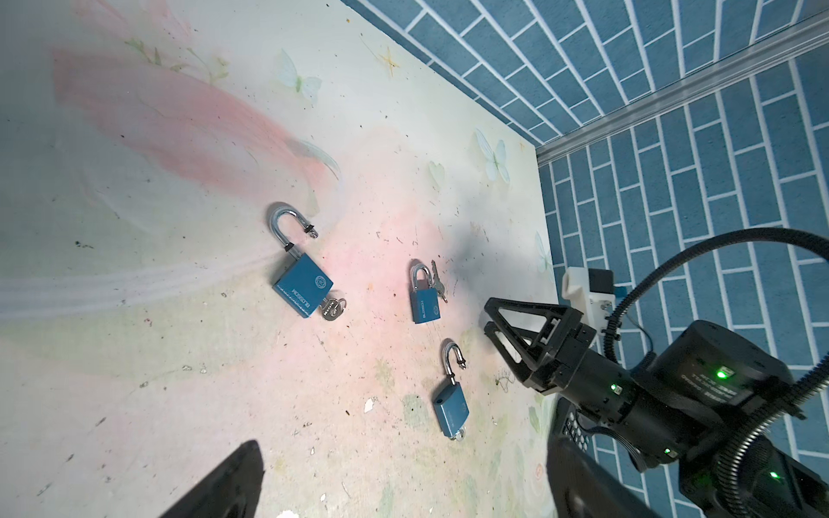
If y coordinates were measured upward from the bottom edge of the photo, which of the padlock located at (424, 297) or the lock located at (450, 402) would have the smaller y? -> the lock
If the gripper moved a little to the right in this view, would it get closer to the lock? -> yes
